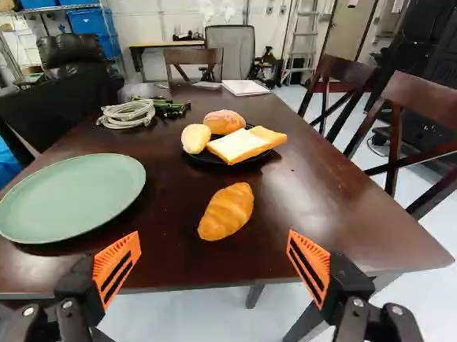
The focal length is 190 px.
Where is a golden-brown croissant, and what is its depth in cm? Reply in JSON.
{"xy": [228, 211], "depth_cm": 28.5}
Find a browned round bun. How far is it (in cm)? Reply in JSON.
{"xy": [223, 122], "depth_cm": 50.5}
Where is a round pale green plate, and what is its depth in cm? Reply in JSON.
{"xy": [76, 194], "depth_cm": 36.3}
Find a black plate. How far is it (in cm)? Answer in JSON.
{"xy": [206, 157], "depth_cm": 45.9}
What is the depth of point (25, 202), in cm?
33.9
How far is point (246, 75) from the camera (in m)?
1.897
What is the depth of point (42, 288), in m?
0.234
